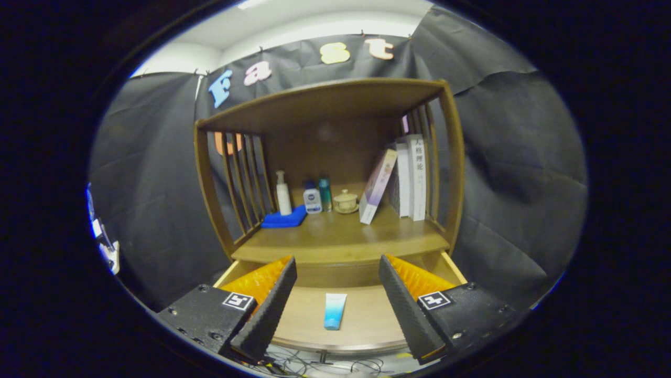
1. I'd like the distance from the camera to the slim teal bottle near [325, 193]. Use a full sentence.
The depth of the slim teal bottle near [325, 193] is 52.8 centimetres.
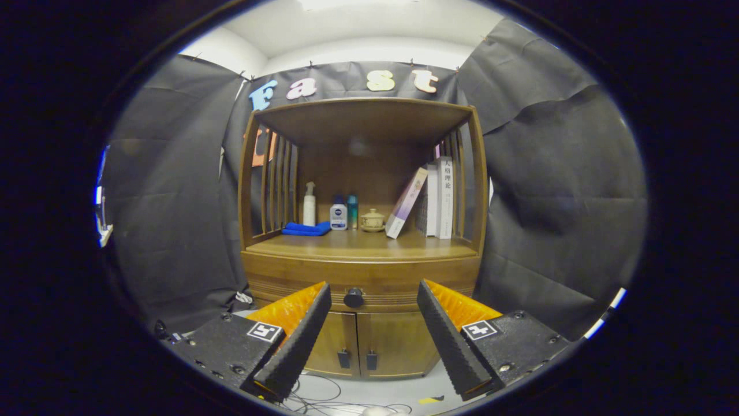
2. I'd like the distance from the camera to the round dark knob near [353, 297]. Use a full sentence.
The depth of the round dark knob near [353, 297] is 29.2 centimetres.
